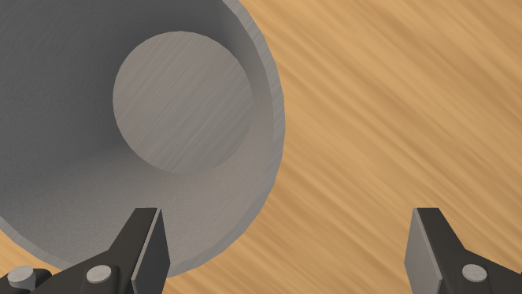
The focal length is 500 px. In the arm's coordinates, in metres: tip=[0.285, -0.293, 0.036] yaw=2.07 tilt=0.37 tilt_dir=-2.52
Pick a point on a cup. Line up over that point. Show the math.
Cup: at (117, 117)
Going straight down, the gripper lands at: (296, 171)
Gap right in the picture ~ -0.073 m
Gap up in the picture ~ 0.023 m
Picture right, in the arm's axes = (cos(yaw), sin(yaw)) = (cos(2.07), sin(2.07)) = (-0.479, 0.878)
Picture up, in the arm's axes = (-sin(yaw), cos(yaw)) = (-0.878, -0.479)
Move = gap right * picture right + gap up * picture up = -0.073 * (-0.479, 0.878) + 0.023 * (-0.878, -0.479) = (0.015, -0.075) m
Goal = tip + move = (0.285, -0.293) + (0.015, -0.075) = (0.300, -0.368) m
Length of the move = sqrt(0.015**2 + (-0.075)**2) = 0.076 m
Lined up before moving (within 0.02 m)? 0.076 >= 0.02, so no
